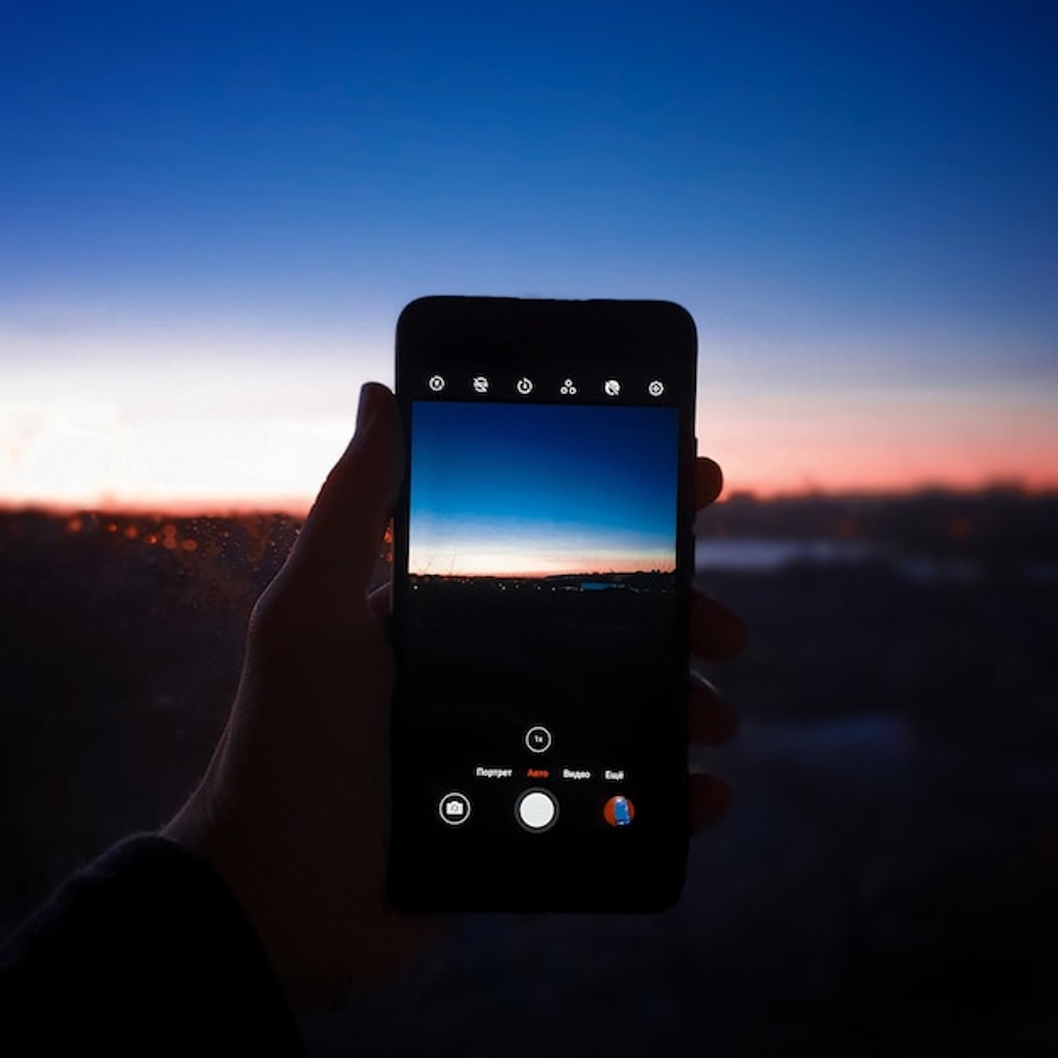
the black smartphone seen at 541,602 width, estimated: 7 centimeters.
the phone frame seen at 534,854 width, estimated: 8 centimeters.
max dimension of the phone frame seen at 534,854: 16 centimeters.
